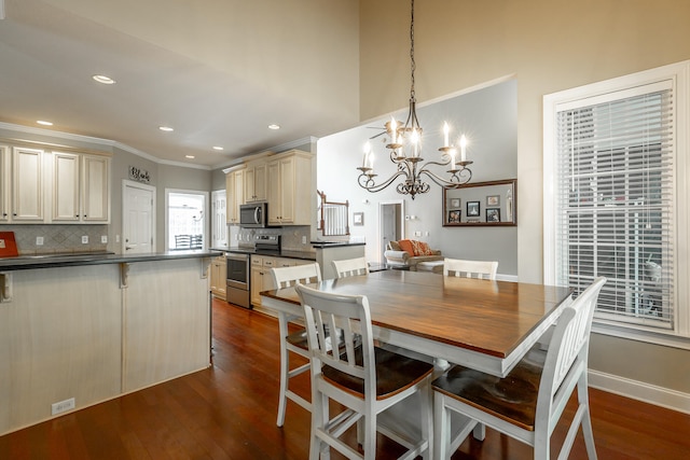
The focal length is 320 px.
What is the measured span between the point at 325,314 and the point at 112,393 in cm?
208

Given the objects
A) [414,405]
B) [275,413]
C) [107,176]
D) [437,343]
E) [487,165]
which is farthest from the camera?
[487,165]

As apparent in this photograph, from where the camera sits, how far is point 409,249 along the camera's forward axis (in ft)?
25.6

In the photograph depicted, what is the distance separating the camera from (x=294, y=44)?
10.8 ft

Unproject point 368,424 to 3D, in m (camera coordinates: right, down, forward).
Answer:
(0.10, 0.81, 1.33)

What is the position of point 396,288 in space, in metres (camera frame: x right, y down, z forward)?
(0.35, 0.39, 2.16)

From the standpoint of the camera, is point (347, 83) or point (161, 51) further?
point (347, 83)

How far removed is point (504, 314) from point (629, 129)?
1.90 meters

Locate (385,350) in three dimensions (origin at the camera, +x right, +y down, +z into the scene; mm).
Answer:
(226, 675, 1783)

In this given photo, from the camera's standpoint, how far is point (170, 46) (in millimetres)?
2383

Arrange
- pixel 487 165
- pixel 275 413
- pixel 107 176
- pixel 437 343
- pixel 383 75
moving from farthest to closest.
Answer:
1. pixel 487 165
2. pixel 107 176
3. pixel 383 75
4. pixel 275 413
5. pixel 437 343

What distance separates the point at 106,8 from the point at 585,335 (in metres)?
3.46

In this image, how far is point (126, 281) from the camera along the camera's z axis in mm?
2488

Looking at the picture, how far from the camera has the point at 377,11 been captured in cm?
387

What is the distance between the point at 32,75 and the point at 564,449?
4459 millimetres

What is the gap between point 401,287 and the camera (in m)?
2.20

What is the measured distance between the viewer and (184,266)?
2.87 metres

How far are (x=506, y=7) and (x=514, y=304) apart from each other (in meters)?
2.73

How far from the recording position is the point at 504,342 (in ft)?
3.77

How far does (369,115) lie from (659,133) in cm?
266

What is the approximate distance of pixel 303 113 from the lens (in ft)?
12.2

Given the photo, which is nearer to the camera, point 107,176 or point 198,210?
point 107,176

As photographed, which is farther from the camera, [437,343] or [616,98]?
[616,98]
